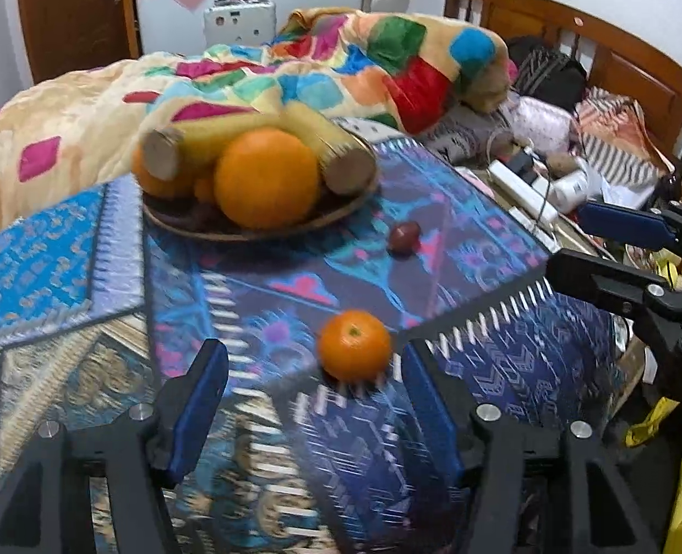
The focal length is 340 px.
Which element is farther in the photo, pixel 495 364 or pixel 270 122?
pixel 270 122

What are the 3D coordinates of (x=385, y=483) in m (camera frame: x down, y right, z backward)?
(0.087, 0.020, -0.122)

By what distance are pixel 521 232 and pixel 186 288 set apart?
249 mm

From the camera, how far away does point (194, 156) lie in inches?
6.82

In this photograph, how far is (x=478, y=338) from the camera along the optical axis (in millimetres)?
177

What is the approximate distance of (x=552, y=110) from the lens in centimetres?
71.3

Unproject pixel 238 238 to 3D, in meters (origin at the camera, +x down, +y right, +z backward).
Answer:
(-0.022, -0.059, -0.189)

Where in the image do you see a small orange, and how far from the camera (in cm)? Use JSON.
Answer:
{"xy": [355, 353], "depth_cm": 14.2}

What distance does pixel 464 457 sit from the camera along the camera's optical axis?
0.066m

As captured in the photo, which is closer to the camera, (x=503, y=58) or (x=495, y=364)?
(x=495, y=364)

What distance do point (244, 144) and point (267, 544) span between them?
20.0 centimetres

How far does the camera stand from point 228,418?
0.139 meters

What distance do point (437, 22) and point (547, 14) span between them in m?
0.819

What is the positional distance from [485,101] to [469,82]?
0.133 metres

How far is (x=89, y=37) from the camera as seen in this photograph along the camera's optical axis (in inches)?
55.90

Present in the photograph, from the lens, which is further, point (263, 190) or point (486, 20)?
point (486, 20)

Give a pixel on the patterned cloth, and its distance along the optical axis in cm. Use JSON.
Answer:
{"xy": [260, 455], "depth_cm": 12.8}

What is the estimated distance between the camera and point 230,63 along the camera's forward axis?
789 mm

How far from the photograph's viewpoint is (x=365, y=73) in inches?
22.90
